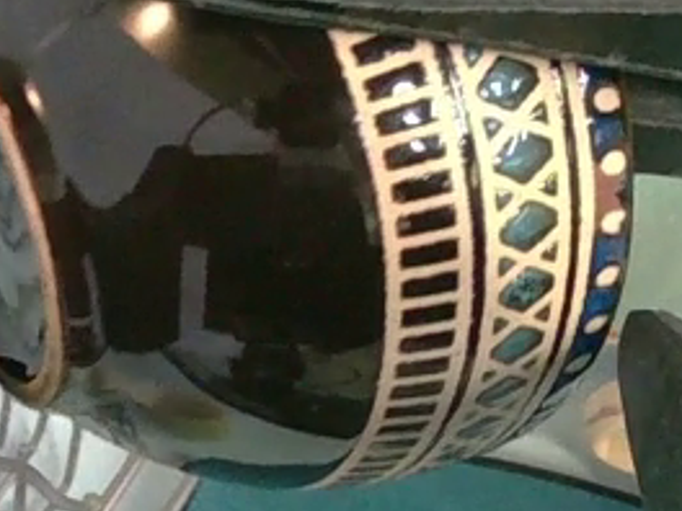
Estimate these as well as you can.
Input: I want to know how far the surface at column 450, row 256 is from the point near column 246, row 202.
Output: About 2.1 cm
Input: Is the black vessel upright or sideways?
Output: Sideways
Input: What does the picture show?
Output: A glossy black ceramic vessel with gold, teal and blue patterned bands lies on its side near dark gripper fingers, above a teal surface.
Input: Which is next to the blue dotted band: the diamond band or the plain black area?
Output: Diamond
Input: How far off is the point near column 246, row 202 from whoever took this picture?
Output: About 10.8 cm
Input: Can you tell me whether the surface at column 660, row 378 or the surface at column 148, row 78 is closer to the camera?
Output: The surface at column 148, row 78
